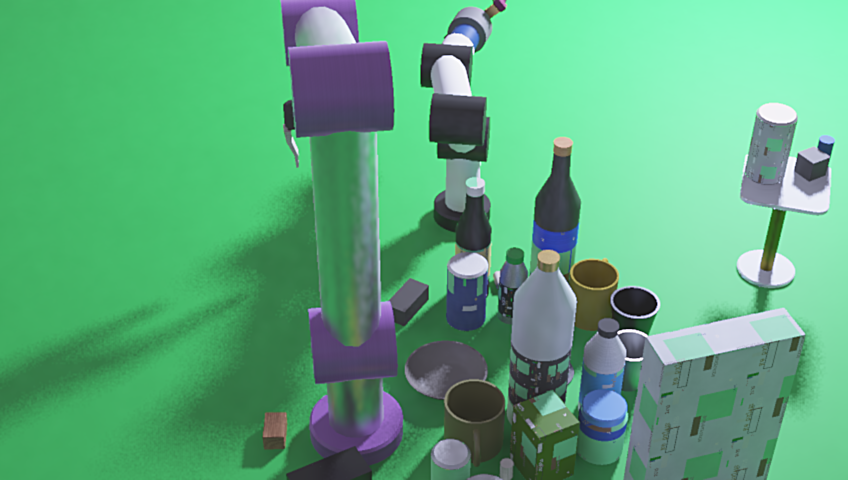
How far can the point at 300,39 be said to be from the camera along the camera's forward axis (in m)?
1.69

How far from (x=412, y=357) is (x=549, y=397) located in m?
0.28

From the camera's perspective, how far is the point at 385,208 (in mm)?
2253

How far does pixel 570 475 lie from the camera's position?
1.74m

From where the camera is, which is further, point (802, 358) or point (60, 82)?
point (60, 82)

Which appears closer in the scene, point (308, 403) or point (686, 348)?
point (686, 348)

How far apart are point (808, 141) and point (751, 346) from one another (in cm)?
102.2

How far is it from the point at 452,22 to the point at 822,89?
2.897ft

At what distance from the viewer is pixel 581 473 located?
174.7cm

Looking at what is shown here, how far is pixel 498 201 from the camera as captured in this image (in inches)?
89.41

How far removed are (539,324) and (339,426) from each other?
334 millimetres

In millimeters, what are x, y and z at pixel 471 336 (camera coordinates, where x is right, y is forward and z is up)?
(78, 1977, -159)

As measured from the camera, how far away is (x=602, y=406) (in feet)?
5.65

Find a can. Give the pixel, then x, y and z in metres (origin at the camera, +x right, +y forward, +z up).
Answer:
(771, 143), at (0.559, 1.928, 0.155)

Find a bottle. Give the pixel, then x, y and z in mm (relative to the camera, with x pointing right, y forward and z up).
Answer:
(510,282), at (140, 1944, -69)

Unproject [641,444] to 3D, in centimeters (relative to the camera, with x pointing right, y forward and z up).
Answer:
(29.6, 163.3, -27.9)

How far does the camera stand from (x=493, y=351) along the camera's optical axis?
1.95 meters

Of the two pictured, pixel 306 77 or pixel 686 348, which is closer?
pixel 306 77

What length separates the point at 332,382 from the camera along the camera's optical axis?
168.3 cm
